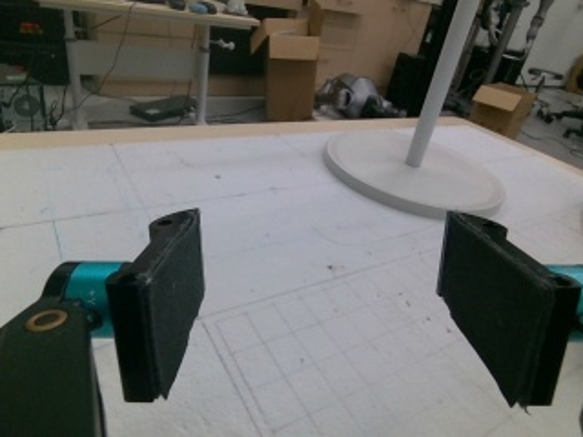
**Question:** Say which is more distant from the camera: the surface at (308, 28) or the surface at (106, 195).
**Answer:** The surface at (308, 28)

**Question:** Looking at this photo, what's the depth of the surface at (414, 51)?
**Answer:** 3.32 m

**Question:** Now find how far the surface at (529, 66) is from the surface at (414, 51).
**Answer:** 1.92 m

